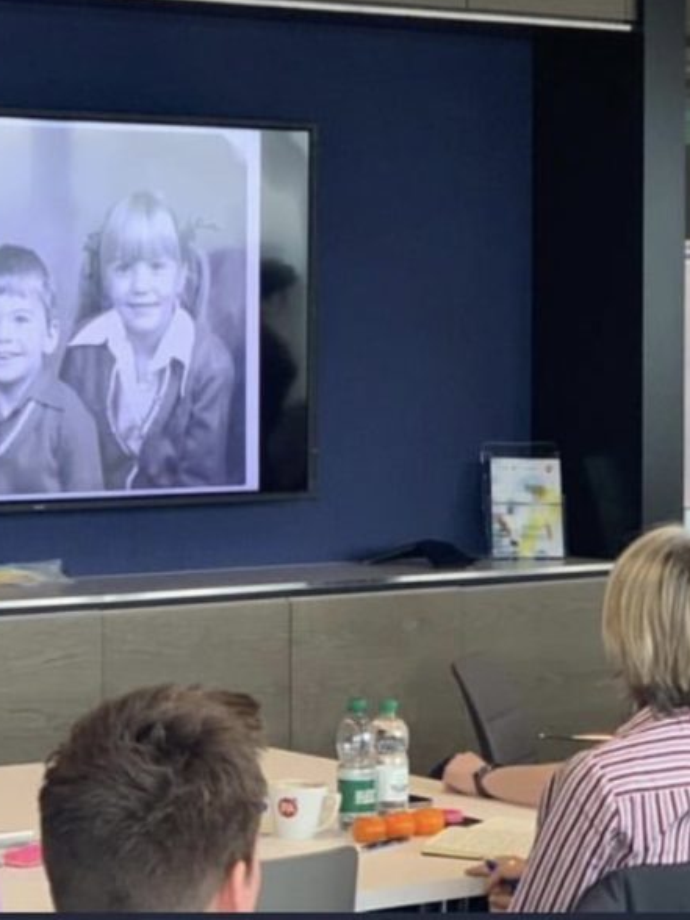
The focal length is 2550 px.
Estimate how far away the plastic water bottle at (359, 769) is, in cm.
437.1
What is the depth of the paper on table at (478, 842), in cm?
408.2
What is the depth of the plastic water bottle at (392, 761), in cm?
437.5
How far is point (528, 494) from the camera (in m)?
8.125
